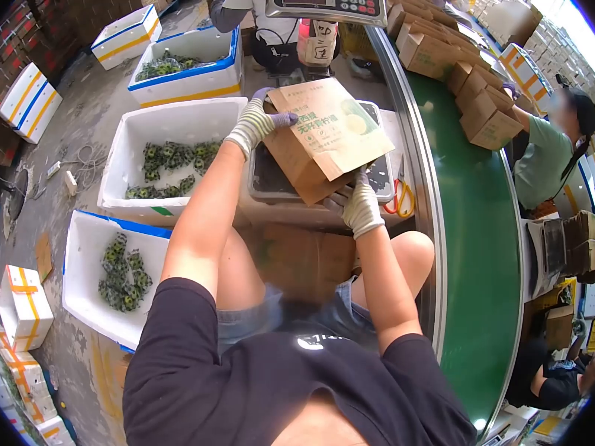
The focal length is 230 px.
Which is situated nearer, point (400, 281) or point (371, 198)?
point (400, 281)

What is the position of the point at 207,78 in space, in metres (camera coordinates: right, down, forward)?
(-0.355, -0.567, 0.719)

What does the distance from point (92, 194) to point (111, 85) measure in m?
0.865

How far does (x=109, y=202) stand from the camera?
1.682 ft

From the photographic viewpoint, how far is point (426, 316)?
0.488m

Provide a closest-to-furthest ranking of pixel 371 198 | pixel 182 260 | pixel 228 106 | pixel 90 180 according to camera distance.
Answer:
pixel 182 260
pixel 371 198
pixel 228 106
pixel 90 180

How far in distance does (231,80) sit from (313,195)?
2.225ft

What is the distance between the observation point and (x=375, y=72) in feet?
3.401

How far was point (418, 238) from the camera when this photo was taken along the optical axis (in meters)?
0.418

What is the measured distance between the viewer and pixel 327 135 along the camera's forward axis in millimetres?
393

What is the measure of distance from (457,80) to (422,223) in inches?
23.24

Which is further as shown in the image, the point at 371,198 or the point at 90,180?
the point at 90,180

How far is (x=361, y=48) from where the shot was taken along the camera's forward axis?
107.2 centimetres

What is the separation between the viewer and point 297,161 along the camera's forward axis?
0.414 metres

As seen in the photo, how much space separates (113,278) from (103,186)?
1.297 feet

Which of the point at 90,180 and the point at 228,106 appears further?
the point at 90,180

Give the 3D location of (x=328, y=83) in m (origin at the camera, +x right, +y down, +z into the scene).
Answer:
(0.070, -0.306, 0.435)

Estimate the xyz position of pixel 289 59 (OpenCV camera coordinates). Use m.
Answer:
(-0.026, -0.592, 0.671)

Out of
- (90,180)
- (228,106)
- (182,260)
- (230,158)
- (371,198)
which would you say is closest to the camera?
(182,260)

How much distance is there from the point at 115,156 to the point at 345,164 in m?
0.754

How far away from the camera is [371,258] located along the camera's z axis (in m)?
0.376

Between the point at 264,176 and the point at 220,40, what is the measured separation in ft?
3.068

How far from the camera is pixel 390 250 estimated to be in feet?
1.218
